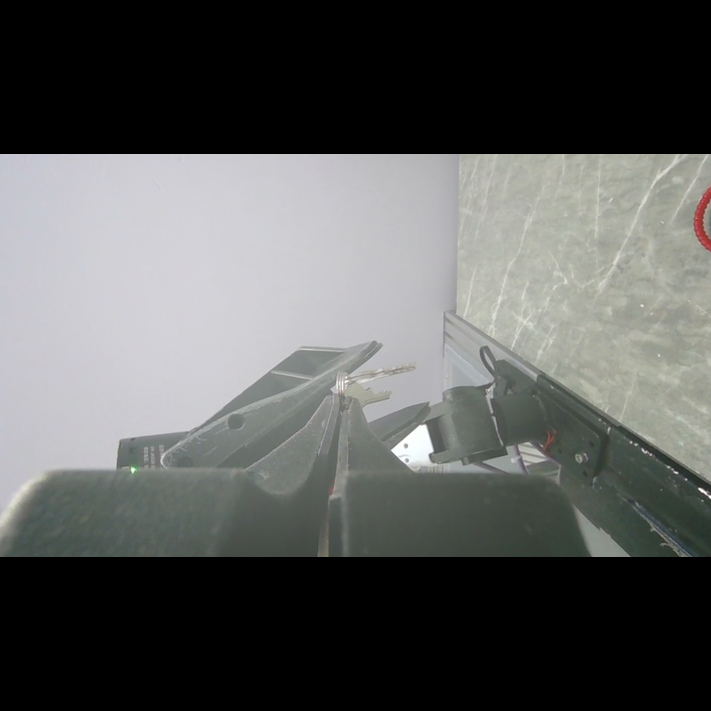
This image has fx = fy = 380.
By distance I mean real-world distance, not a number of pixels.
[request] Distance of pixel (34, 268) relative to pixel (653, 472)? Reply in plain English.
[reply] The distance separating pixel (653, 472) and pixel (34, 268) is roughly 0.814 meters.
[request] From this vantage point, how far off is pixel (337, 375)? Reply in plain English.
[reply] Pixel (337, 375) is at a depth of 0.177 meters.
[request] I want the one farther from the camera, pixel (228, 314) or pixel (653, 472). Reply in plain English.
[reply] Between pixel (653, 472) and pixel (228, 314), the one that lies farther from the camera is pixel (228, 314).
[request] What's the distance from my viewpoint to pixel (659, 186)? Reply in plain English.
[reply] The photo places pixel (659, 186) at a depth of 0.294 meters.
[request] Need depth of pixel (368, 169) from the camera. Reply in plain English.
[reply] Seen from the camera, pixel (368, 169) lies at a depth of 0.597 meters.
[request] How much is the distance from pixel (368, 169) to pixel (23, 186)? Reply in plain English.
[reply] Taking depth into account, pixel (368, 169) and pixel (23, 186) are 0.487 meters apart.
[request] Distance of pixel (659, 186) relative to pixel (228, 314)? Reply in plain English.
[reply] The vector from pixel (228, 314) to pixel (659, 186) has a length of 0.577 meters.
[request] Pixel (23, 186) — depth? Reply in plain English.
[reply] The camera sees pixel (23, 186) at a depth of 0.520 meters.
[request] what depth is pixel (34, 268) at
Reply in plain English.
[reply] Pixel (34, 268) sits 0.563 meters from the camera.
